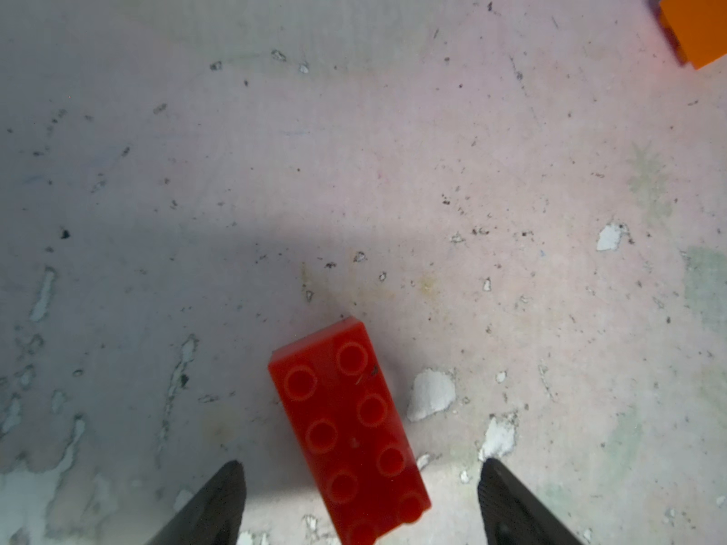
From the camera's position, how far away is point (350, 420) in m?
0.090

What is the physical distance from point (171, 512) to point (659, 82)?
249mm

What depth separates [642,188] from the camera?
0.137 metres

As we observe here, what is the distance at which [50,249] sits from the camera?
9.3 cm

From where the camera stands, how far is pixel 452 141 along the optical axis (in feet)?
0.393

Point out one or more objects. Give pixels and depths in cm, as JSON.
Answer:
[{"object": "red brick", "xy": [350, 434], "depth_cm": 9.0}, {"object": "table", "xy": [360, 165], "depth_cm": 11.2}]

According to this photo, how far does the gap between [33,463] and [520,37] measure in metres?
0.219

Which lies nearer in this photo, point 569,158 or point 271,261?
point 271,261

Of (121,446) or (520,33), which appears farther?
(520,33)

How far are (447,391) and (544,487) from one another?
61 mm

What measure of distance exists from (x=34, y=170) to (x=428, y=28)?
0.450ft

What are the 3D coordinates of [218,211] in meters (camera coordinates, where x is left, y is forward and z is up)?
(0.048, 0.102, 0.018)

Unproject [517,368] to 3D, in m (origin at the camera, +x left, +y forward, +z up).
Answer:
(-0.063, 0.123, -0.037)

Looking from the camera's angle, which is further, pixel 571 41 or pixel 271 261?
pixel 571 41

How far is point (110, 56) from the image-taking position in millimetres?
98

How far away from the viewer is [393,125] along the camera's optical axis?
115 millimetres

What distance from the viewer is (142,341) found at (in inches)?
3.81

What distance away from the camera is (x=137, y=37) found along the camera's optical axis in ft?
0.327
